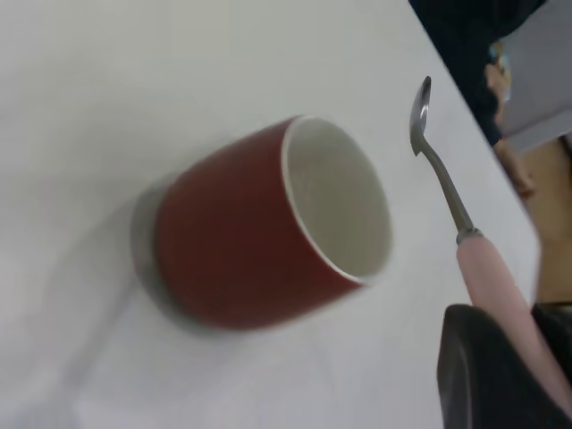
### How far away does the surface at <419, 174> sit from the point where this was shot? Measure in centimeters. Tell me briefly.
Estimated at 53.2cm.

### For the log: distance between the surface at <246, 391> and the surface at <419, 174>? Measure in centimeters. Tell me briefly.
32.1cm

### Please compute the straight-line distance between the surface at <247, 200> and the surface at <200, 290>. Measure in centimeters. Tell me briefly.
Around 5.3cm.

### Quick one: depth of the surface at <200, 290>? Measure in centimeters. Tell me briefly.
24.7cm, roughly.

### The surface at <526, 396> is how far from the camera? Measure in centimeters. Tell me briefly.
Estimated at 8.7cm.

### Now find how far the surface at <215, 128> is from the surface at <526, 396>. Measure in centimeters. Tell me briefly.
About 27.2cm apart.

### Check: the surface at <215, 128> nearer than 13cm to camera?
Nope

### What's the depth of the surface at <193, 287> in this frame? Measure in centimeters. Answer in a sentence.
Its depth is about 24.9cm.

